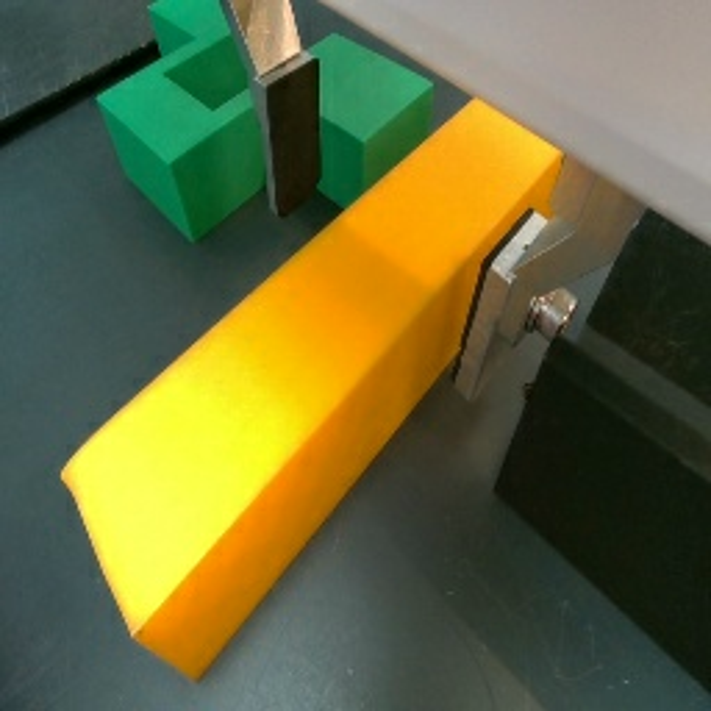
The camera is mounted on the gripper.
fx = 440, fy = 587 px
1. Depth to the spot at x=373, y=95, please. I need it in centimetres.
Approx. 17.9 cm
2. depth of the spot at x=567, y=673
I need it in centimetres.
Approx. 10.6 cm
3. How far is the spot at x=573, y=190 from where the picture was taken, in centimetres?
Approx. 9.2 cm
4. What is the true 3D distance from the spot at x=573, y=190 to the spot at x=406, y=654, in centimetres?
Approx. 9.1 cm
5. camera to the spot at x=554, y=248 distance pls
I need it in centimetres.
Approx. 9.6 cm
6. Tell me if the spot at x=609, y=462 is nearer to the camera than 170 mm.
Yes
